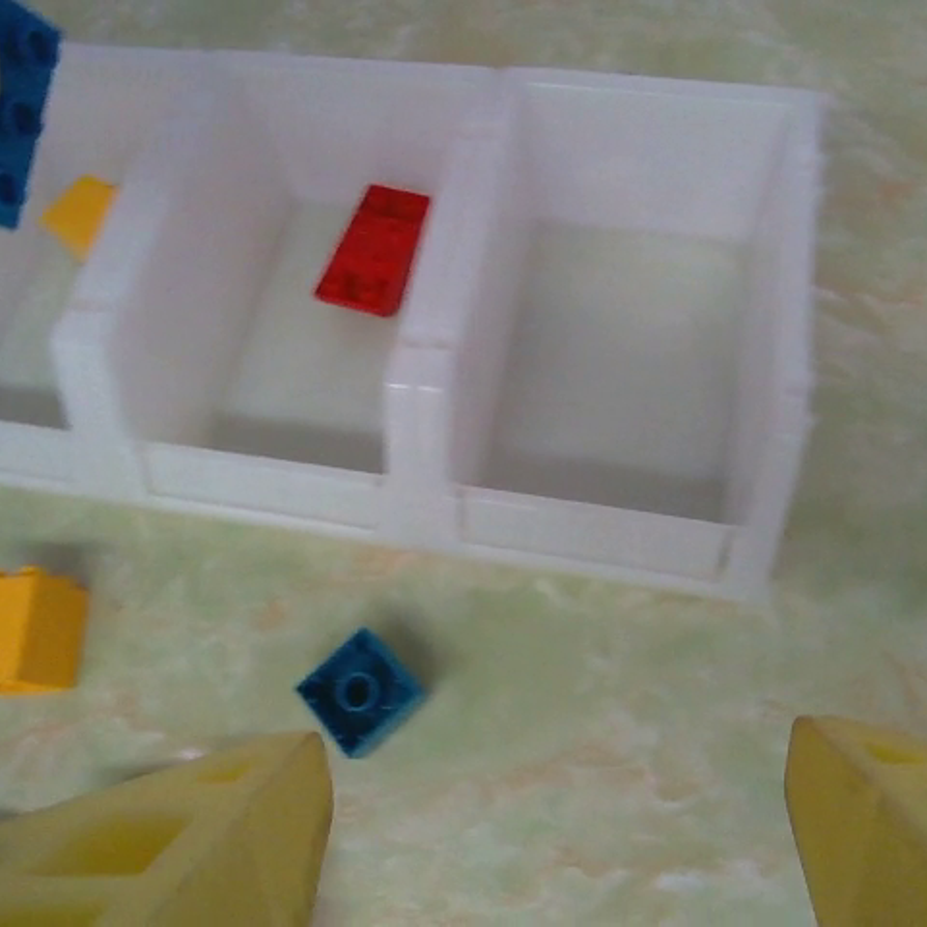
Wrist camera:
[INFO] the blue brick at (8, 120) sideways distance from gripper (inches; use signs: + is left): 4.6
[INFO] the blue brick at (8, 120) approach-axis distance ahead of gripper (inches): 4.2
